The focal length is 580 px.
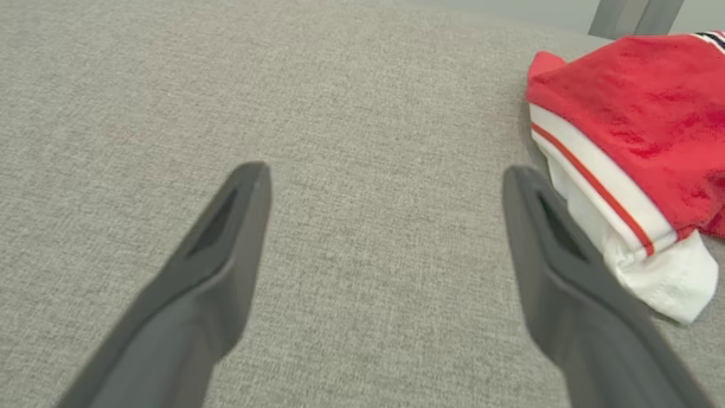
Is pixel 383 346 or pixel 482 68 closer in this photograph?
pixel 383 346

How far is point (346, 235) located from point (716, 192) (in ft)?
0.500

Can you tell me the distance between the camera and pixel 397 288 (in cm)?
22.7

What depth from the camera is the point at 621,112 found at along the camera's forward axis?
238mm

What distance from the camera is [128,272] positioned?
0.220 m

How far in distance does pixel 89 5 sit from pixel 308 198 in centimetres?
23.6

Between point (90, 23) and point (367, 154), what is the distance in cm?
20.8

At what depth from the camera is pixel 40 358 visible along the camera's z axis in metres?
0.195

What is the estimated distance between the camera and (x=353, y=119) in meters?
0.301

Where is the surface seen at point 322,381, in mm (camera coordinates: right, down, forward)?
(-13, 59, 200)

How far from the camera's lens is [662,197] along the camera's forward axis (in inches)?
8.74

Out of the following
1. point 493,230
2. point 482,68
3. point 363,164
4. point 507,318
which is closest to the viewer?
point 507,318

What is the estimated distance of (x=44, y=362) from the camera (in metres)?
0.195

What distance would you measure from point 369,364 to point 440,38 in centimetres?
25.5

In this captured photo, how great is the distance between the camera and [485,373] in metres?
0.207

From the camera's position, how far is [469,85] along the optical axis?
1.111 ft

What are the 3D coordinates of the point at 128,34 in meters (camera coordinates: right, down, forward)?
(-0.143, -0.103, 0.344)

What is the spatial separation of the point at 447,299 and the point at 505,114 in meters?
0.136

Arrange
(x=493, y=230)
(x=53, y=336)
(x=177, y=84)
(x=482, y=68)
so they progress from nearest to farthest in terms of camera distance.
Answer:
1. (x=53, y=336)
2. (x=493, y=230)
3. (x=177, y=84)
4. (x=482, y=68)

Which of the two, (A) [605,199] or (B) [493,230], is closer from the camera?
(A) [605,199]

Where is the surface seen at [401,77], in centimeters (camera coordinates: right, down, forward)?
(2.3, -7.5, 33.6)

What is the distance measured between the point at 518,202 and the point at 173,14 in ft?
1.107

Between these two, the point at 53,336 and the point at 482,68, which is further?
the point at 482,68
